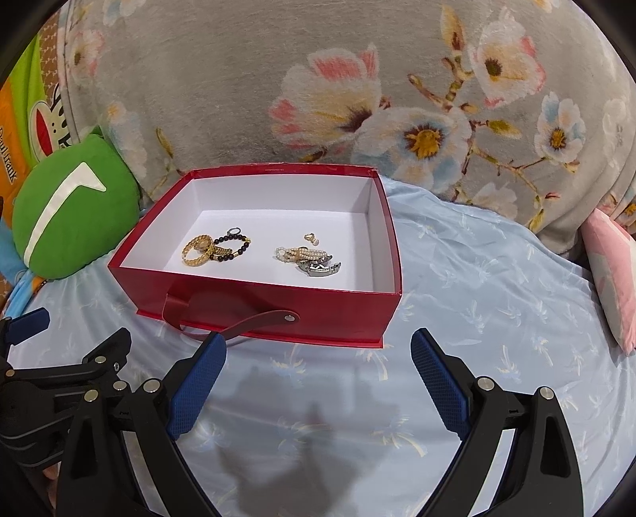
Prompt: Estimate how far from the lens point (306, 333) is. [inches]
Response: 10.0 in.

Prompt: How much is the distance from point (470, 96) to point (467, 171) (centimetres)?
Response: 15.7 cm.

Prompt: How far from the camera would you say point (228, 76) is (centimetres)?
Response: 28.4 cm.

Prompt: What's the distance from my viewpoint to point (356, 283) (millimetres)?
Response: 319 mm.

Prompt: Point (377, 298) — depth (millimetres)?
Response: 200 mm.

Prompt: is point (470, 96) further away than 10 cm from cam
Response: Yes.

